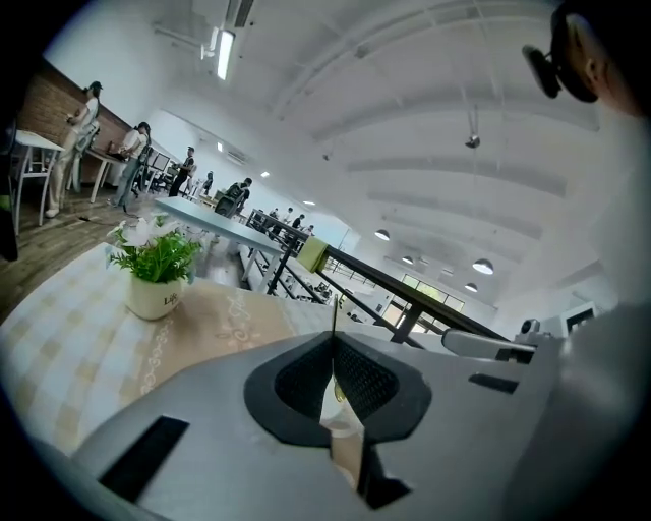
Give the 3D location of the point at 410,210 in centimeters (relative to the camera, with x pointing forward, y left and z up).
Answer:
(446.8, -263.4, 156.6)

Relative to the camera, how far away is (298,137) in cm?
353.4

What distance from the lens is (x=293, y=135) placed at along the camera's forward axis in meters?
3.450

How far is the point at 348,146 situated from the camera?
3452mm

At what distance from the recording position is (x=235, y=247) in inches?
110.47

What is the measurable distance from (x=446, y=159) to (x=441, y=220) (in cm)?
206.9

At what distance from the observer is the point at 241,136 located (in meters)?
2.873

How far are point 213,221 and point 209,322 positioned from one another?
1.192m

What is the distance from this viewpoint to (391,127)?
2.348 meters

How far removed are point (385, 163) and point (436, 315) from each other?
160.35 inches

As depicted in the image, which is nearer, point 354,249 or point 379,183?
point 379,183

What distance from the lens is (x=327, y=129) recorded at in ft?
10.257

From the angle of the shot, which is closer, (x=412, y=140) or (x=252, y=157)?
(x=412, y=140)

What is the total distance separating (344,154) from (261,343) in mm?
4772

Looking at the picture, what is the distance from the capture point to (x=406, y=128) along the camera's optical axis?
7.182 ft

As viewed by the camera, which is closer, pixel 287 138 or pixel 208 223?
pixel 208 223

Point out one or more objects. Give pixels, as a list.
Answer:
- marker cube (334, 340)

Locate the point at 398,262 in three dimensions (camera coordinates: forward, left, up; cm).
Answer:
(553.0, -265.4, -11.7)
